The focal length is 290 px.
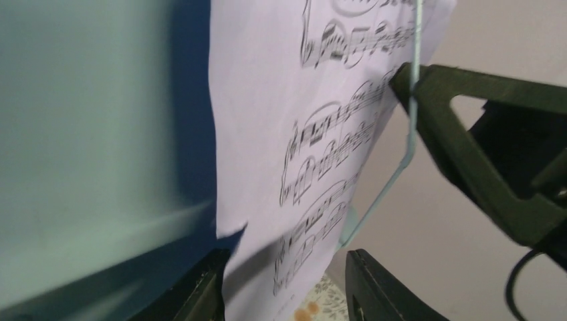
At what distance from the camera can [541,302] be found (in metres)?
0.51

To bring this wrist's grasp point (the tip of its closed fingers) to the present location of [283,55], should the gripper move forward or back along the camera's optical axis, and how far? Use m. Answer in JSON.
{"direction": "back", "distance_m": 0.023}

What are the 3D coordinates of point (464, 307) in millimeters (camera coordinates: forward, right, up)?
(602, 378, -310)

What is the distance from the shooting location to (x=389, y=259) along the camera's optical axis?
0.71 metres

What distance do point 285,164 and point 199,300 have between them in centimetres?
4.5

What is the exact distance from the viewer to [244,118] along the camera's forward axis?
6.9 cm

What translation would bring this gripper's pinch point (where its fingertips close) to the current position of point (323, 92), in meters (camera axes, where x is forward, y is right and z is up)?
(0.002, 0.011, 0.057)

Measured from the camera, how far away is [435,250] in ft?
2.07

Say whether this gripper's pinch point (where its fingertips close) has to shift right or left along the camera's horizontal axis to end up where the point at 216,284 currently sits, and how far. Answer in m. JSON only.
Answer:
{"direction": "left", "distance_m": 0.020}

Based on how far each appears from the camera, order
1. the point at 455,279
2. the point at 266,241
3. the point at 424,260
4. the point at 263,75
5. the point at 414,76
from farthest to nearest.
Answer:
the point at 424,260 → the point at 455,279 → the point at 414,76 → the point at 266,241 → the point at 263,75

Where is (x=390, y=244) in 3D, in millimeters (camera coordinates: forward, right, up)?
(703, 257, -206)

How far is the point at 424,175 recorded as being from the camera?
632 millimetres

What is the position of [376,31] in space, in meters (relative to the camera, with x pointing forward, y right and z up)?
(0.114, 0.036, 0.051)

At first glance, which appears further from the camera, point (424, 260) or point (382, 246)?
point (382, 246)

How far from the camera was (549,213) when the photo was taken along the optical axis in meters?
0.11

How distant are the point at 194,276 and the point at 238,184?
0.083 feet

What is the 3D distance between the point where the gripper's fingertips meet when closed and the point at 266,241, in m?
0.01

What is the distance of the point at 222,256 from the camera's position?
3.35 inches

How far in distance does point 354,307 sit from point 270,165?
0.158ft

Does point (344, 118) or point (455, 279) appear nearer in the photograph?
point (344, 118)

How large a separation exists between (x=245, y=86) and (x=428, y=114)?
8.9 cm

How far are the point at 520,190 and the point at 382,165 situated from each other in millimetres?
596

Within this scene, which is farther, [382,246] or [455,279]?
[382,246]

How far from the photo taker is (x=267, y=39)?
66 millimetres

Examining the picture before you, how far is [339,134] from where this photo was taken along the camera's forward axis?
0.12 m

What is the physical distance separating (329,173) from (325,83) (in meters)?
0.05

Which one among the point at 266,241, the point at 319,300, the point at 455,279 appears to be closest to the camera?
the point at 266,241
